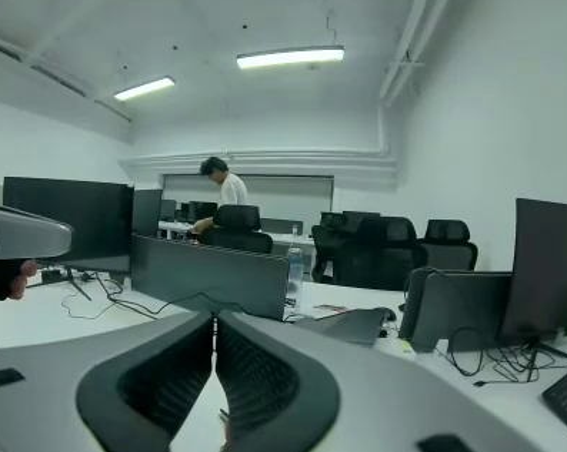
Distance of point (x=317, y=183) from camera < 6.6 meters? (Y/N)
Y
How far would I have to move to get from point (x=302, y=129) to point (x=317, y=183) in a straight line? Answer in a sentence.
A string stretched from point (x=302, y=129) to point (x=317, y=183) would measure 0.99 meters.
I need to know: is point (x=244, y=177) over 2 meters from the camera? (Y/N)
Y
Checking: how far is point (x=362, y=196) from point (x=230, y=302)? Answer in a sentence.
The vector from point (x=362, y=196) to point (x=230, y=302) has a length of 3.37 meters.
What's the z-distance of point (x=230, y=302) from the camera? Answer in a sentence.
The camera is separated from point (x=230, y=302) by 0.69 meters.
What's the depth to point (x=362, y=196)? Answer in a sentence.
The scene depth at point (x=362, y=196) is 3.63 meters.
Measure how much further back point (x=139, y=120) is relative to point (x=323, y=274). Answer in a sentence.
Depth-wise, point (x=139, y=120) exceeds point (x=323, y=274) by 1.41 meters.
